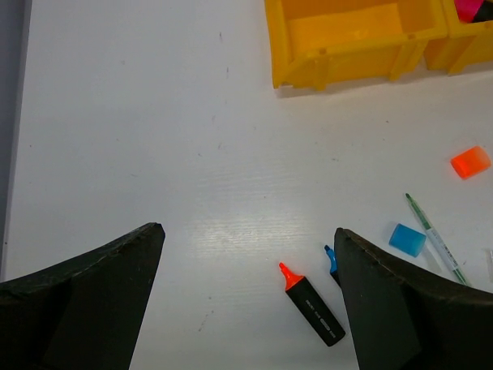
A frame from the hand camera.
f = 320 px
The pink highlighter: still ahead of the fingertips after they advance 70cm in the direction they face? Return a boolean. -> false
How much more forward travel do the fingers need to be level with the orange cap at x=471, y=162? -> 17.2cm
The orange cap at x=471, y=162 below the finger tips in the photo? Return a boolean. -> false
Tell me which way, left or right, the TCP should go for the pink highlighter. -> right
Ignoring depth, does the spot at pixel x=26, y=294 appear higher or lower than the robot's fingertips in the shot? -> lower
